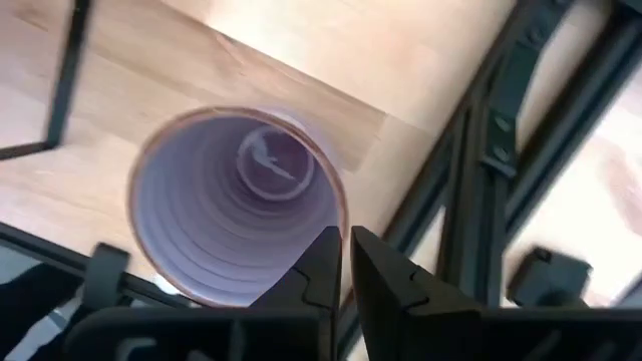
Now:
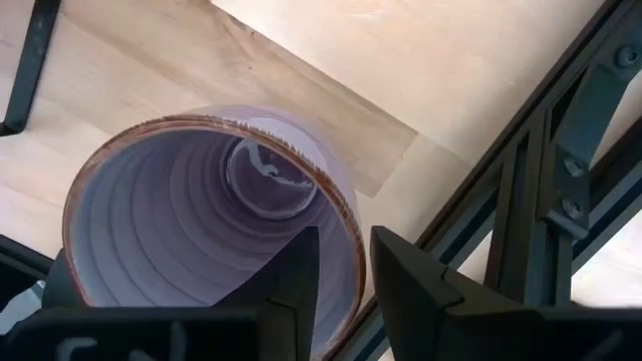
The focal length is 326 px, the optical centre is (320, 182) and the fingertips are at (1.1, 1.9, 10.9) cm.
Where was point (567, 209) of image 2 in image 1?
[497, 153]
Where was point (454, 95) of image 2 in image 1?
[411, 80]
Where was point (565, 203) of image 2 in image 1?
[495, 148]
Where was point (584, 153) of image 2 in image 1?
[510, 111]
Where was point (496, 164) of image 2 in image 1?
[450, 132]
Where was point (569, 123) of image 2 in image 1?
[497, 88]
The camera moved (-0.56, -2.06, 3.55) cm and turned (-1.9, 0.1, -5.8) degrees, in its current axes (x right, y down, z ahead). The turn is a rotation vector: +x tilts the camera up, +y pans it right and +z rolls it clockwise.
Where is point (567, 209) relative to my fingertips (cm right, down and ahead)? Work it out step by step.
Match in image 1: (497, 153)
Lens distortion: small
With the camera's turn undone = (497, 153) rotated by (1.9, -0.1, 5.8) degrees = (499, 160)
Parallax in x = 499 − 567 = -68 px
Pixels from centre = 499 − 320 = 179 px
Depth = (focal length × move right − pixels from centre × move ahead) ÷ parallax = (326 × (-0.56) − 179 × 3.55) ÷ (-68) = (-182.56 − 635.45) ÷ (-68) = -818.01 ÷ (-68) = 12.0 cm
Right of the camera = (x − centre x) × depth ÷ focal length = (567 − 320) × 12.0 ÷ 326 = 9.1 cm
Down from the camera = (y − centre y) × depth ÷ focal length = (209 − 182) × 12.0 ÷ 326 = 1.0 cm
From the fingertips = (right, down, depth) − fingertips = (9.1, 1.0, 12.0) − (1.1, 1.9, 10.9) = (8.0, -0.9, 1.1) cm
Between the fingers? no
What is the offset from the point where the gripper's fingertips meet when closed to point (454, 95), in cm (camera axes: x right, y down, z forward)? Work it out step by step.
Match in image 1: (411, 80)
Lens distortion: small
With the camera's turn undone = (411, 80) rotated by (1.9, -0.1, 5.8) degrees = (422, 78)
Parallax in x = 422 − 454 = -32 px
Pixels from centre = 422 − 320 = 102 px
Depth = (focal length × move right − pixels from centre × move ahead) ÷ parallax = (326 × (-0.56) − 102 × 3.55) ÷ (-32) = (-182.56 − 362.1) ÷ (-32) = -544.66 ÷ (-32) = 17.0 cm
Right of the camera = (x − centre x) × depth ÷ focal length = (454 − 320) × 17.0 ÷ 326 = 7.0 cm
Down from the camera = (y − centre y) × depth ÷ focal length = (95 − 182) × 17.0 ÷ 326 = -4.5 cm
From the fingertips = (right, down, depth) − fingertips = (7.0, -4.5, 17.0) − (1.1, 1.9, 10.9) = (5.9, -6.4, 6.1) cm
Between the fingers? no
